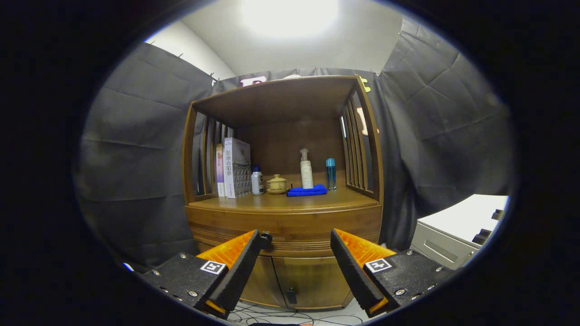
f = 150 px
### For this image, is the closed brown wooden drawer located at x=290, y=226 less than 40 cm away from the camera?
yes

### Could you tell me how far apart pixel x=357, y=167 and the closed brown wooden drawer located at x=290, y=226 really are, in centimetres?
about 29.5 cm

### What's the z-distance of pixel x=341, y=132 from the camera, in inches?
about 25.7 in

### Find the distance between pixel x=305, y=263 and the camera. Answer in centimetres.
about 29.4 cm

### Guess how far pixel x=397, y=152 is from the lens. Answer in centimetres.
about 98.6 cm

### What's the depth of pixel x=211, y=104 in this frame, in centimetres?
about 40.1 cm

